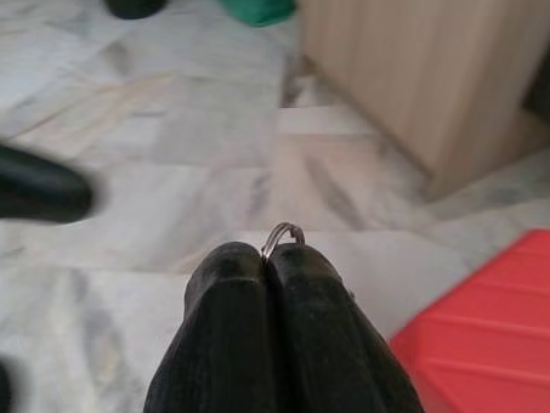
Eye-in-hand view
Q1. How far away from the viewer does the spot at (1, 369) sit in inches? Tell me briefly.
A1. Looks like 4.6 in.

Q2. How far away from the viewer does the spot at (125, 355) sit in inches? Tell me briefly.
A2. Looks like 36.4 in.

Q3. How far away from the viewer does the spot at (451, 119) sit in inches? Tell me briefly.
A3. Looks like 38.5 in.

